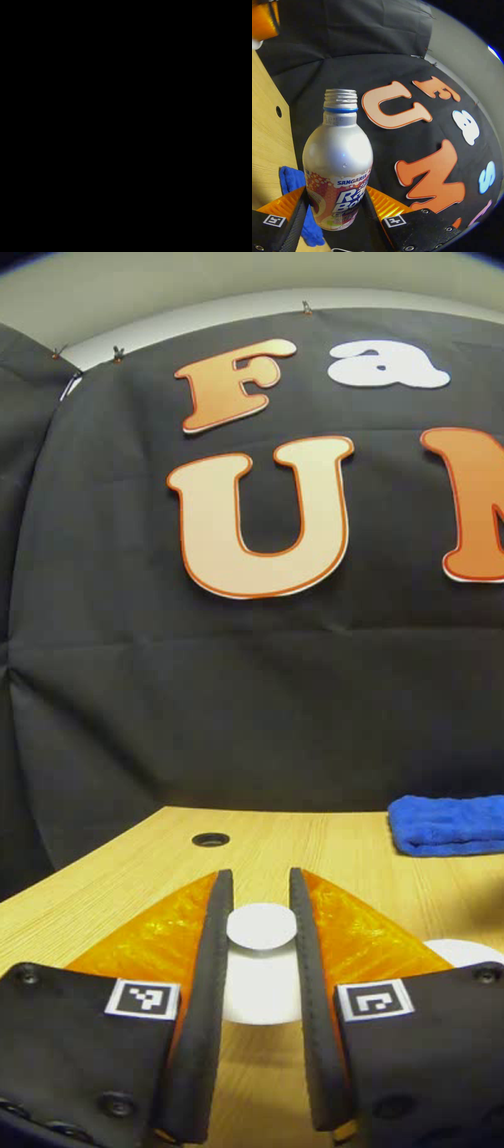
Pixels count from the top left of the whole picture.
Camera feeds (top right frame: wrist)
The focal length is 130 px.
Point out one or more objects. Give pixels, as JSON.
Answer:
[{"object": "silver water bottle", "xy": [337, 154]}]

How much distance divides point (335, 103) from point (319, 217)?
0.419 feet

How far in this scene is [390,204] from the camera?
9.2 centimetres

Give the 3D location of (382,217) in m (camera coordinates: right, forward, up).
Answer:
(0.011, 0.072, -0.075)

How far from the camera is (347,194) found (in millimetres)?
82

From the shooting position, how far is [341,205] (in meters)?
0.084

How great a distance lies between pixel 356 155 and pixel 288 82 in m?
0.712

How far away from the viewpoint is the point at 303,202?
79 millimetres

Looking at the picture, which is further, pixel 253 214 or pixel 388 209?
pixel 388 209

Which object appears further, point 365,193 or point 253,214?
point 365,193

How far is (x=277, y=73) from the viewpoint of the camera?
0.523 meters

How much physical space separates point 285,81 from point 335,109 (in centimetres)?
70.0

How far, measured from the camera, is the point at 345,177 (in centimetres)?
7.5

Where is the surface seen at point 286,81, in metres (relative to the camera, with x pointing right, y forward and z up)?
(-0.478, 0.526, 0.298)

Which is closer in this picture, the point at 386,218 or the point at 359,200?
the point at 386,218

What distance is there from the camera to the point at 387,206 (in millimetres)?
88

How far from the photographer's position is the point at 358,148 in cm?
8.3

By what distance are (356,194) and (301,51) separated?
839mm
